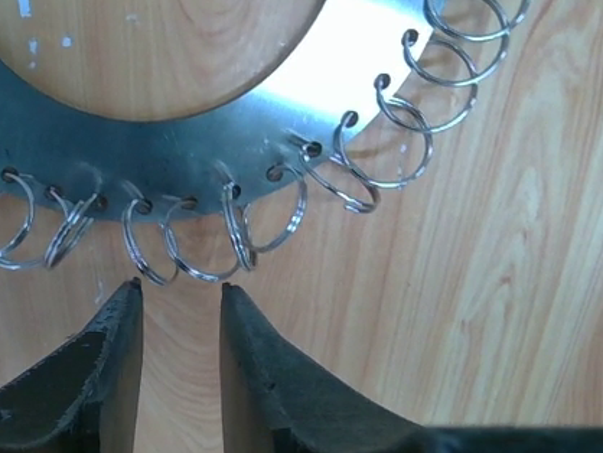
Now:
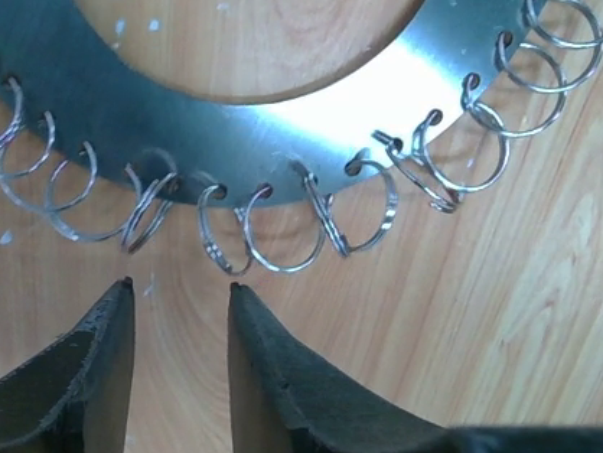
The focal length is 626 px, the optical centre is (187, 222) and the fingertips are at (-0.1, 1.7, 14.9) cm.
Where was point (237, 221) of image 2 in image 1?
[164, 233]
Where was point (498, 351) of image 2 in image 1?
[460, 331]
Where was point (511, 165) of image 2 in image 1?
[444, 148]
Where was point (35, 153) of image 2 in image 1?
out of view
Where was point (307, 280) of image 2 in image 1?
[256, 276]
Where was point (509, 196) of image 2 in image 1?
[449, 177]
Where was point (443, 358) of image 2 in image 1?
[405, 341]
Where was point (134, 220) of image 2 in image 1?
[57, 242]
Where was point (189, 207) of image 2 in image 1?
[116, 223]
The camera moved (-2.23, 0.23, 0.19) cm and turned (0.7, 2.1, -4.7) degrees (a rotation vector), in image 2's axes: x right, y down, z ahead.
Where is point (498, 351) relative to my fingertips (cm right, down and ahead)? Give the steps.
In image 1: (460, 331)
Lens distortion: small
Corrected for the turn = (460, 331) rotated by (-0.7, -2.1, 4.7) degrees = (424, 358)
Shift in x = 424 − 498 = -74 px
Pixels from centre = 424 − 187 = 237 px
Depth = (focal length × move right − pixels from centre × move ahead) / shift = (626 × (-2.23) − 237 × 0.19) / (-74) = (-1395.98 − 45.03) / (-74) = -1441.01 / (-74) = 19.5 cm
Right of the camera = (x − centre x) × depth / focal length = (498 − 187) × 19.5 / 626 = 9.7 cm
Down from the camera = (y − centre y) × depth / focal length = (351 − 222) × 19.5 / 626 = 4.0 cm
Offset = (right, down, depth) − fingertips = (9.7, 4.0, 19.5) − (-0.1, 1.7, 14.9) = (9.8, 2.3, 4.6) cm
Would closing now pinch that exact spot? no
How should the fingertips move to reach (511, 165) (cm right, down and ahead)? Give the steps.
In image 1: (444, 148)
Lens distortion: small
Corrected for the turn = (444, 148) rotated by (-0.7, -2.1, 4.7) degrees = (422, 177)
Shift in x = 422 − 511 = -89 px
Pixels from centre = 422 − 187 = 235 px
Depth = (focal length × move right − pixels from centre × move ahead) / shift = (626 × (-2.23) − 235 × 0.19) / (-89) = (-1395.98 − 44.65) / (-89) = -1440.63 / (-89) = 16.2 cm
Right of the camera = (x − centre x) × depth / focal length = (511 − 187) × 16.2 / 626 = 8.4 cm
Down from the camera = (y − centre y) × depth / focal length = (165 − 222) × 16.2 / 626 = -1.5 cm
Offset = (right, down, depth) − fingertips = (8.4, -1.5, 16.2) − (-0.1, 1.7, 14.9) = (8.5, -3.2, 1.3) cm
Would closing now pinch that exact spot? no
